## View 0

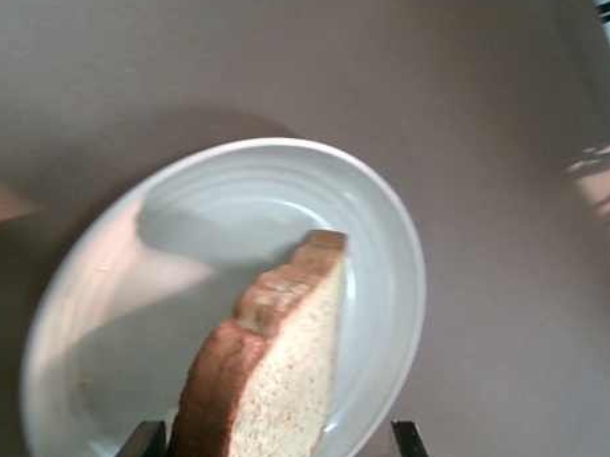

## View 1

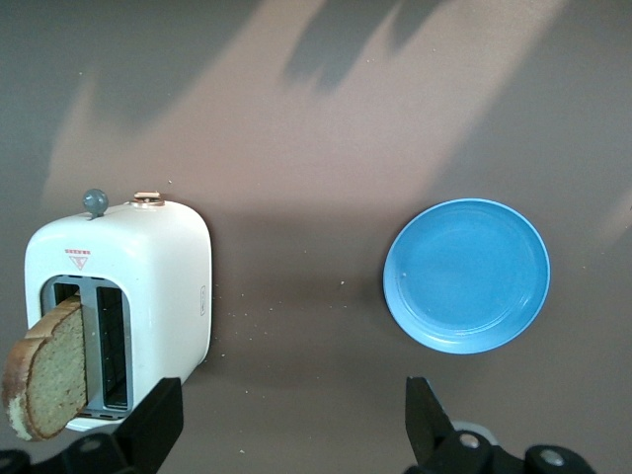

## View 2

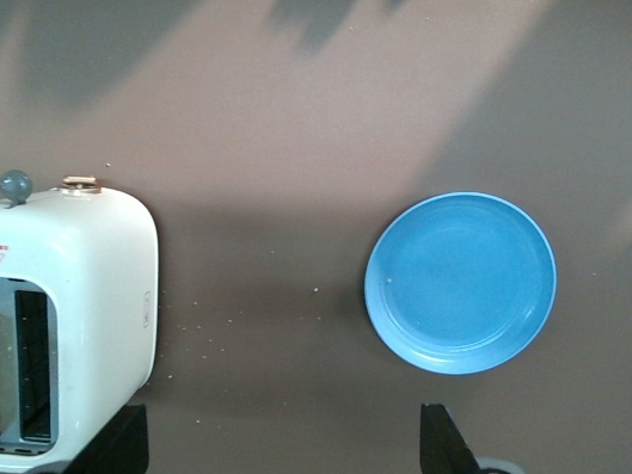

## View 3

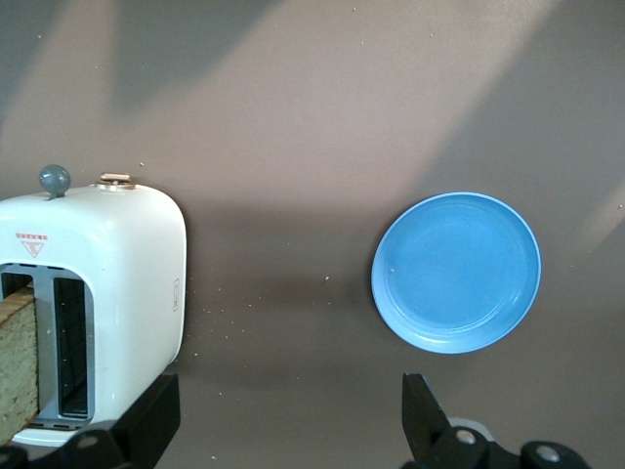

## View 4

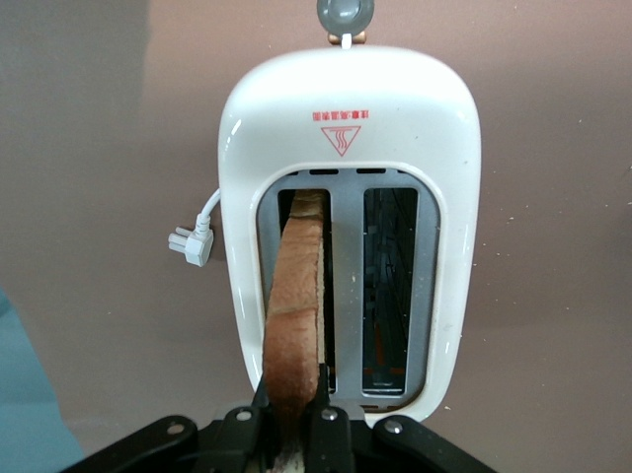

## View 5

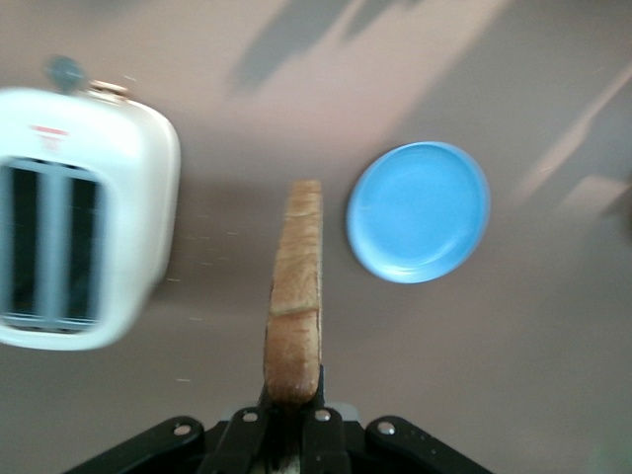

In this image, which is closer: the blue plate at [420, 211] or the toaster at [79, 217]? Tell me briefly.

The toaster is closest.

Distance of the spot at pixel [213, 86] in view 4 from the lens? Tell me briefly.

0.32 m, roughly.

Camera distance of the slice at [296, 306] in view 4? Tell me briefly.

It's about 0.14 m away.

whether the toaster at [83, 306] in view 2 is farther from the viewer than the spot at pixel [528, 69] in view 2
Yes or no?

no

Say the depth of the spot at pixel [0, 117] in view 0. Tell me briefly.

I'd estimate 0.18 m.

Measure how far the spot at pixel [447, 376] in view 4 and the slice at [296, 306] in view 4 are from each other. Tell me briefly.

About 0.13 m, straight-line.

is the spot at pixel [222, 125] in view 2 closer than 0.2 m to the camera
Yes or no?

no

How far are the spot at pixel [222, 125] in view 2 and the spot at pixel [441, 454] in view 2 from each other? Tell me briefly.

0.42 m

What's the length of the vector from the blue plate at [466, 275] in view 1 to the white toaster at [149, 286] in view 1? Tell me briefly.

About 0.37 m, straight-line.

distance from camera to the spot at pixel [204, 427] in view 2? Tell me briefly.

The spot at pixel [204, 427] in view 2 sits about 0.55 m away.

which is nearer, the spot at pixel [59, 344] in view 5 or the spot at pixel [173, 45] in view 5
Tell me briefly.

It's the spot at pixel [59, 344] in view 5.

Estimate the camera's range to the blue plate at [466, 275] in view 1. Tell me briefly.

Somewhere near 0.49 m.

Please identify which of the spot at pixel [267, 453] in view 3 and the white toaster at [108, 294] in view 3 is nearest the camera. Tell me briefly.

Pretty sure it's the white toaster at [108, 294] in view 3.

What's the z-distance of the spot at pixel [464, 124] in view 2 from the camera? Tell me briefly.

It's 0.48 m away.

